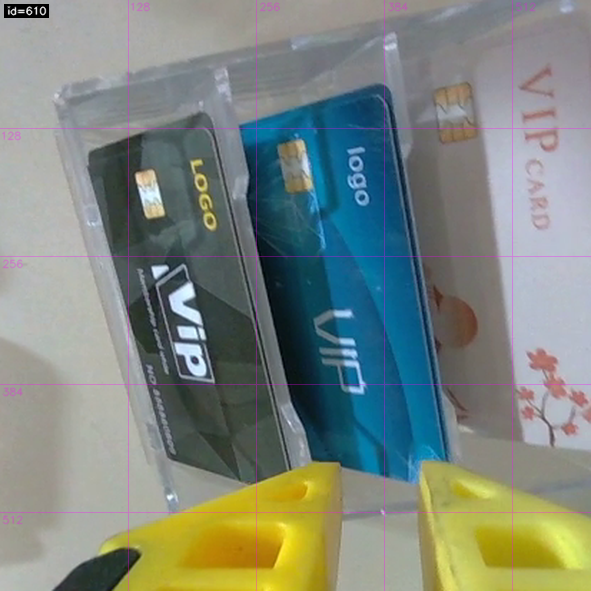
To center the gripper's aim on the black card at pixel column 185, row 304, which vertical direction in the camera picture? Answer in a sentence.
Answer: To point right at the black card at pixel column 185, row 304, the image-frame shift for the gripper is up.
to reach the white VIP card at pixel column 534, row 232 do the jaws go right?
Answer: yes
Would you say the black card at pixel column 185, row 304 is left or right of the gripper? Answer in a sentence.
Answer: In this image, the black card at pixel column 185, row 304 sits on the gripper's left.
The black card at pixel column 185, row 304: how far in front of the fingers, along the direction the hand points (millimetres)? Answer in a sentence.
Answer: Measured along the approach axis, the fingertips are short of the black card at pixel column 185, row 304 by 47mm.
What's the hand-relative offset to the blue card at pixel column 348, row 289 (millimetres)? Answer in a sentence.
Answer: The move that takes the tool tip to the blue card at pixel column 348, row 289, in its own frame, is 7mm to the left, 17mm up and 40mm forward.
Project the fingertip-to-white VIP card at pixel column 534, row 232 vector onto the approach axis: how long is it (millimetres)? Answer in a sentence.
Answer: Moving straight along its axis, the tool tip reaches the level of the white VIP card at pixel column 534, row 232 after 38mm.
